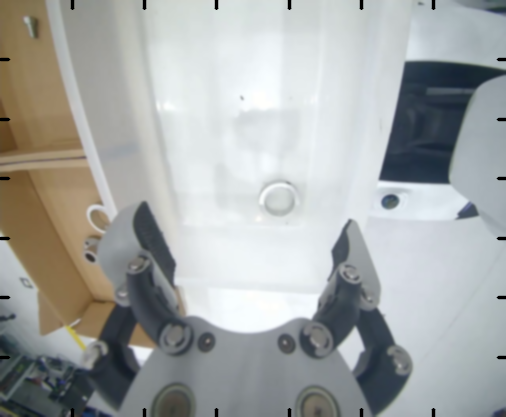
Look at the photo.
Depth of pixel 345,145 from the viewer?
20.2 centimeters

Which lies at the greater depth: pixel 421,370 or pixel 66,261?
pixel 421,370

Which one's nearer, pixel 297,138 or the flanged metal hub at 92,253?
pixel 297,138

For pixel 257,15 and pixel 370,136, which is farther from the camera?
pixel 370,136

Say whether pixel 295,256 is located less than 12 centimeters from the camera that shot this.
nope

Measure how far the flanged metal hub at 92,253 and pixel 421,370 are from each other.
302.3 centimeters

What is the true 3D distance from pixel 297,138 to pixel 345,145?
5.3 centimeters

